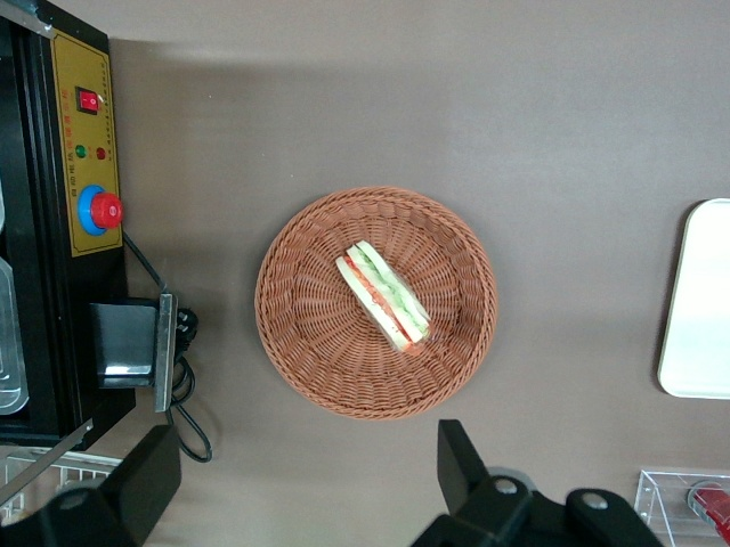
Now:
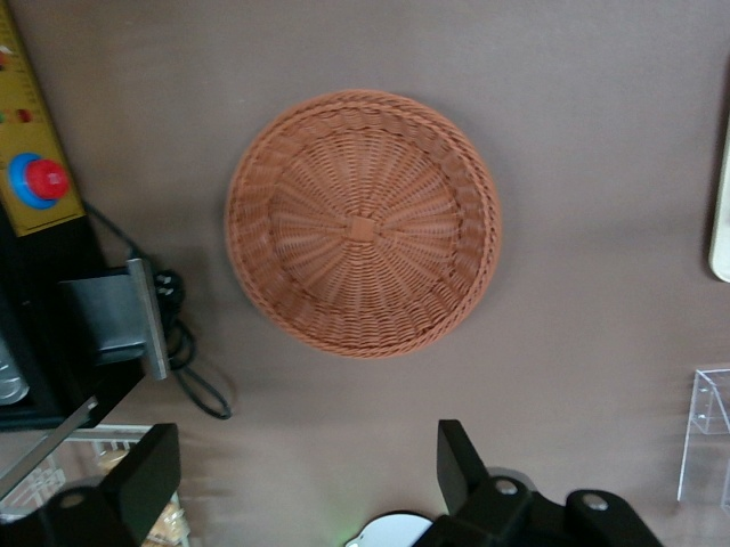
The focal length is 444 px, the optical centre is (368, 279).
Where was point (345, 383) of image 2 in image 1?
[329, 441]
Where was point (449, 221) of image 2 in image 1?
[451, 307]
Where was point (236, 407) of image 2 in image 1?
[218, 451]
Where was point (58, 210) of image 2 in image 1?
[105, 238]
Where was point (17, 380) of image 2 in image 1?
[18, 391]
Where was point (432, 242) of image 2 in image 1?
[434, 322]
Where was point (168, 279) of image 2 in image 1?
[185, 317]
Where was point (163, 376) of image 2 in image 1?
[164, 408]
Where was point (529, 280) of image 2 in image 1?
[510, 369]
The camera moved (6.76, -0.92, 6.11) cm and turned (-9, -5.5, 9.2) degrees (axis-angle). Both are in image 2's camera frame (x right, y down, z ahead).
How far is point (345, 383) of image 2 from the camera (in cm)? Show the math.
In image 1: (329, 441)
Lens distortion: small
Corrected for the turn = (329, 441) rotated by (9, 5.5, -9.2) degrees = (392, 366)
Disparity in x = 392 - 345 = 47 px
Pixels from centre = 392 - 368 = 24 px
Depth = (focal length × move right - pixels from centre × move ahead) / disparity = (444 × 6.76 - 24 × 6.11) / 47 = (3001.44 - 146.64) / 47 = 2854.8 / 47 = 60.7 cm
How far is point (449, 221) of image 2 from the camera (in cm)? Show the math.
In image 1: (451, 307)
Lens distortion: small
Corrected for the turn = (451, 307) rotated by (9, 5.5, -9.2) degrees = (494, 220)
Disparity in x = 494 - 449 = 45 px
Pixels from centre = 494 - 368 = 126 px
Depth = (focal length × move right - pixels from centre × move ahead) / disparity = (444 × 6.76 - 126 × 6.11) / 45 = (3001.44 - 769.86) / 45 = 2231.58 / 45 = 49.6 cm
